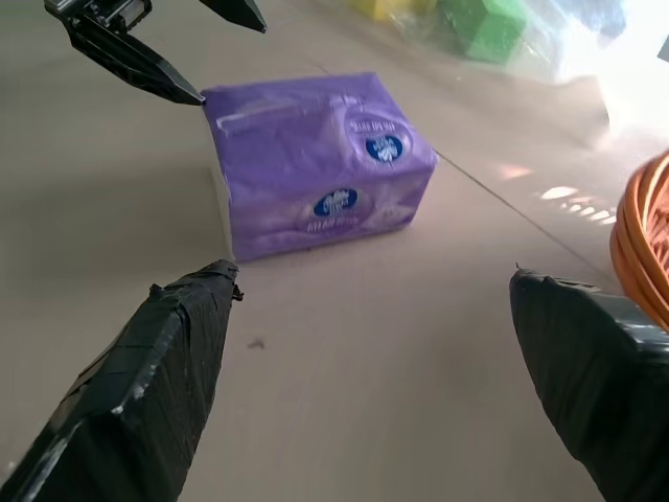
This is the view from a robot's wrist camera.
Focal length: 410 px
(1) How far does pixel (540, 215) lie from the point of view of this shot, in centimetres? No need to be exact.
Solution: Roughly 30 cm.
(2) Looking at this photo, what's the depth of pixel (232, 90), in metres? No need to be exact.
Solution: Roughly 0.25 m.
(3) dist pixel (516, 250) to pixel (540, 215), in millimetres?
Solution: Roughly 47 mm.
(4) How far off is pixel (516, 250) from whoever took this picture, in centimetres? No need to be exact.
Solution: Roughly 27 cm.
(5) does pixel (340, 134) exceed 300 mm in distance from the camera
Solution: Nope.
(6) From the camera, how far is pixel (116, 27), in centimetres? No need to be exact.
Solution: Roughly 22 cm.
